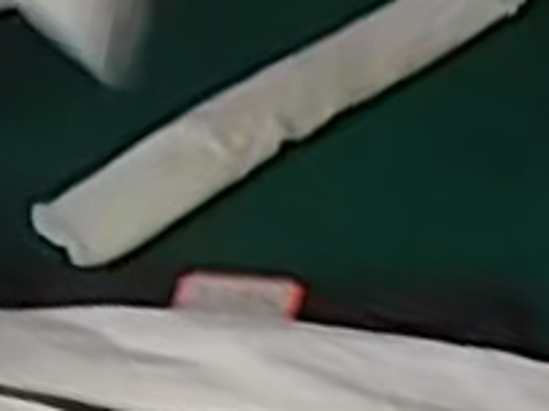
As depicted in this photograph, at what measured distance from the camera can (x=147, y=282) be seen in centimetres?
39.9

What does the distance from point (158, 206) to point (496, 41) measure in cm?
10.4

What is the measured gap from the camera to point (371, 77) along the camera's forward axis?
45.5 cm

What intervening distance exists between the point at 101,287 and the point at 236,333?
3.8cm

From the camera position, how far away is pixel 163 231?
0.427 m

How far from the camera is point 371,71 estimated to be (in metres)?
0.455

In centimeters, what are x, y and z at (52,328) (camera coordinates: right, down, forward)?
(-4.9, 2.7, 39.4)

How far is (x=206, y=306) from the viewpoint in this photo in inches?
15.41

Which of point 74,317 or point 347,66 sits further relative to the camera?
point 347,66

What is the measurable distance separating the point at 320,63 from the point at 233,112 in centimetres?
2.7

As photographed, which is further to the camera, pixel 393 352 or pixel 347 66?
pixel 347 66

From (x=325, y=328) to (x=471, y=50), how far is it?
11.4cm

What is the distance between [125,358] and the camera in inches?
15.06

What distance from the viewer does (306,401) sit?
37.0 centimetres

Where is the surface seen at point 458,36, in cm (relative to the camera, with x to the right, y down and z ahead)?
(4.8, -4.4, 46.6)

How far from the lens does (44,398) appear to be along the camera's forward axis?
0.378 metres

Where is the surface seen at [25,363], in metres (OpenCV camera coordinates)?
(-0.053, 0.034, 0.384)

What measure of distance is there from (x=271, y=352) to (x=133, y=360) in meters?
0.030

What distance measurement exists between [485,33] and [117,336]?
141 mm

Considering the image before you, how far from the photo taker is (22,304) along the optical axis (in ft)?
1.326
